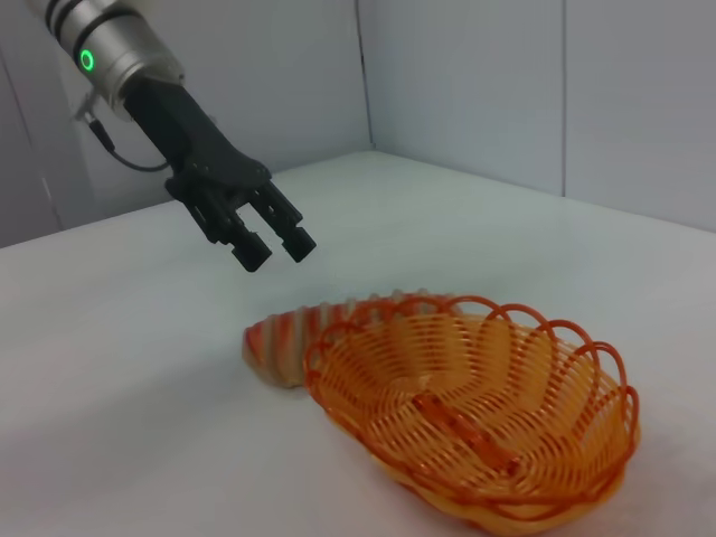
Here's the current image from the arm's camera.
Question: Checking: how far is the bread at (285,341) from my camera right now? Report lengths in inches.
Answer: 16.9 in

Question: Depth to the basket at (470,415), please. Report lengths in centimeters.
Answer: 36.4 cm

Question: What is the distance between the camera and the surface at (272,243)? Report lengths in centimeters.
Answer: 70.1 cm

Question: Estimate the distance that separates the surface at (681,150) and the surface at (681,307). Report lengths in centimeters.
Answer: 17.0 cm

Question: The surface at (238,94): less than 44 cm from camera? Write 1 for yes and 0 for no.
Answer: 0

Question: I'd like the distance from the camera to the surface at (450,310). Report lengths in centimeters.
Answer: 41.9 cm

